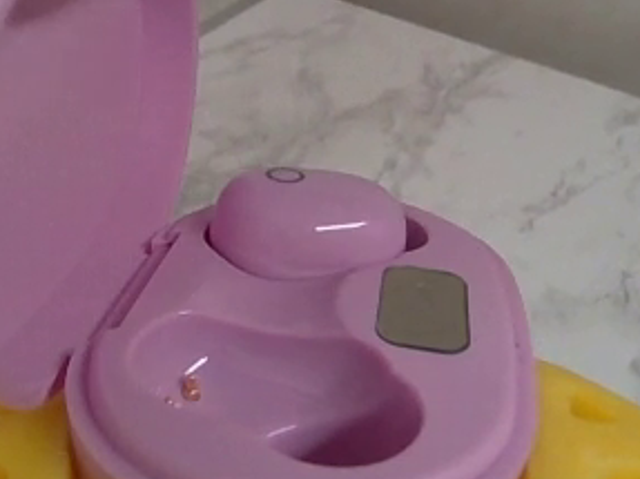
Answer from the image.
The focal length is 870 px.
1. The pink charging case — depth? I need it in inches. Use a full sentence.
Seen from the camera, the pink charging case lies at a depth of 3.0 in.
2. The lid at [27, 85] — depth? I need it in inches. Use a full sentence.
Seen from the camera, the lid at [27, 85] lies at a depth of 3.2 in.
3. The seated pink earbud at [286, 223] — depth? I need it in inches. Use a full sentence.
Seen from the camera, the seated pink earbud at [286, 223] lies at a depth of 3.5 in.
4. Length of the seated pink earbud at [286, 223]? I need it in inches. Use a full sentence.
A ruler laid along the seated pink earbud at [286, 223] would read about 0.8 in.
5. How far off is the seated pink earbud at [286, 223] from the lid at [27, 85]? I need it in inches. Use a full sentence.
The real-world distance between the lid at [27, 85] and the seated pink earbud at [286, 223] is approximately 1.1 in.
